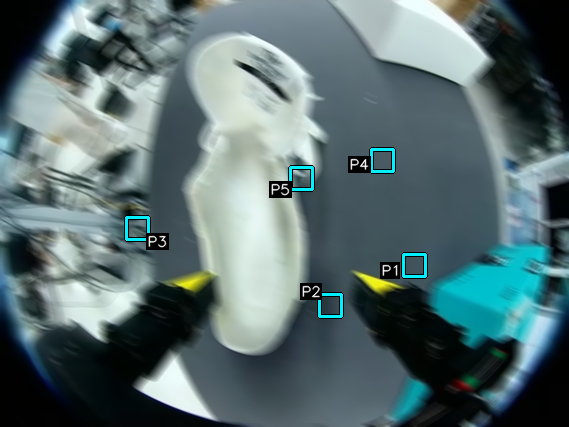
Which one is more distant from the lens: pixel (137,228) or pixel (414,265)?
Pixel (137,228).
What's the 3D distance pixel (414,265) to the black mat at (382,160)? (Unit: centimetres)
15.1 centimeters.
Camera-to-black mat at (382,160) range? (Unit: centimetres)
22.0 centimeters.
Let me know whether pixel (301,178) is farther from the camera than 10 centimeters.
Yes.
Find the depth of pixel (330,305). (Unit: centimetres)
20.5 centimeters.
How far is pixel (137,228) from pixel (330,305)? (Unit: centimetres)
105.4 centimeters.
